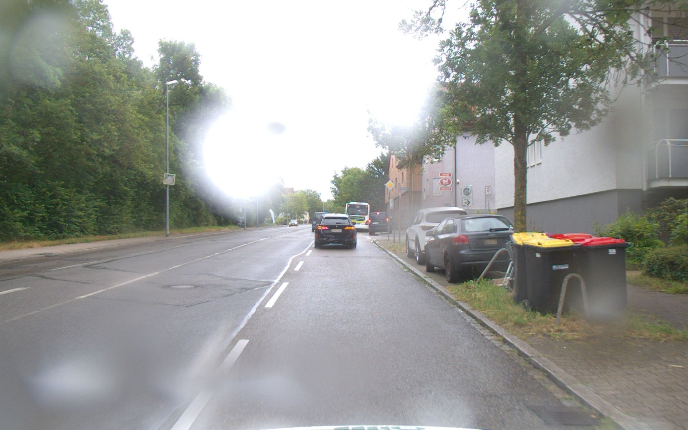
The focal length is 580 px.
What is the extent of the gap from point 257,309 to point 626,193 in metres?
12.2

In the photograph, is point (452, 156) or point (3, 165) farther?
point (452, 156)

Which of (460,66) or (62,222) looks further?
(62,222)

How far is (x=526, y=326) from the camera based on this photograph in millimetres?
7460

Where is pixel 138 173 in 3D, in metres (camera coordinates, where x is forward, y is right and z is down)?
(35.80, -13.08, -2.23)

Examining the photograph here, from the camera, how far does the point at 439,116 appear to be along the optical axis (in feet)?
80.0

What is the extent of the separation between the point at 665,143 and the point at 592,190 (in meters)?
2.49

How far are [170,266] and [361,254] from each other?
769cm

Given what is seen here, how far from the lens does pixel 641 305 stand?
866 centimetres

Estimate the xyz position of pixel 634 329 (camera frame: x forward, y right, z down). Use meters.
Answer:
(7.13, 3.51, 1.39)

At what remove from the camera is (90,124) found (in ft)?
101

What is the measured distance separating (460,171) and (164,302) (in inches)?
1480

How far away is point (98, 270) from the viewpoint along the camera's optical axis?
47.6ft

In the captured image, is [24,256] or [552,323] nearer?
[552,323]

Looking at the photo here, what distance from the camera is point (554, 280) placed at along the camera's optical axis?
821 cm

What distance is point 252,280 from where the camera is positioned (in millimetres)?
12355

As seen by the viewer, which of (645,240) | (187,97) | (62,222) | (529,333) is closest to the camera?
(529,333)

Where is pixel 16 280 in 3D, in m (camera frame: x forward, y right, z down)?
(12.48, -7.19, 1.41)

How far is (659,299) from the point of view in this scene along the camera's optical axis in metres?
9.30

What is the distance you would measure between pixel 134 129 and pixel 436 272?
26.4 m

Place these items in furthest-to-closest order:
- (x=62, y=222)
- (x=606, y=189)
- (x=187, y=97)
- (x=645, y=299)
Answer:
1. (x=187, y=97)
2. (x=62, y=222)
3. (x=606, y=189)
4. (x=645, y=299)

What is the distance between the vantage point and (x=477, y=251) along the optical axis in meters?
12.4

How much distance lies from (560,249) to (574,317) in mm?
910
